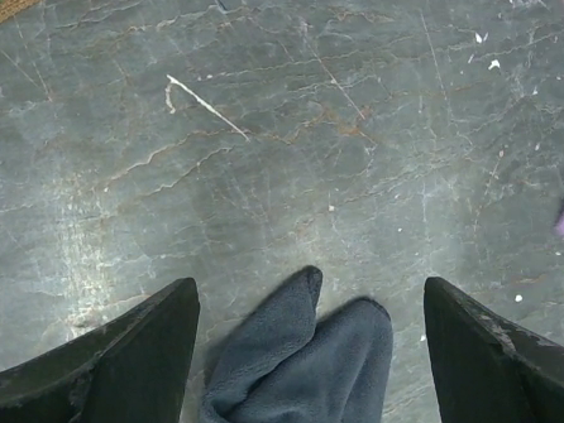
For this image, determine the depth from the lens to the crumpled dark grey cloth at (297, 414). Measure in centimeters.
From the viewpoint of this photo, the crumpled dark grey cloth at (297, 414) is 34 centimetres away.
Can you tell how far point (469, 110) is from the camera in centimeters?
The camera sees point (469, 110) at a depth of 39 centimetres.
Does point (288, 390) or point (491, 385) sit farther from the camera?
In terms of distance to the camera, between point (288, 390) and point (491, 385) the larger belongs to point (288, 390).
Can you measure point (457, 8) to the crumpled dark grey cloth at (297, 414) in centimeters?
The Euclidean distance from point (457, 8) to the crumpled dark grey cloth at (297, 414) measures 33 centimetres.
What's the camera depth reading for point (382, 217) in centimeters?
From the lens, point (382, 217) is about 38 centimetres away.
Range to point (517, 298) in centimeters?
Point (517, 298) sits 42 centimetres from the camera.
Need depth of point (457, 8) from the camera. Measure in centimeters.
Point (457, 8) sits 38 centimetres from the camera.
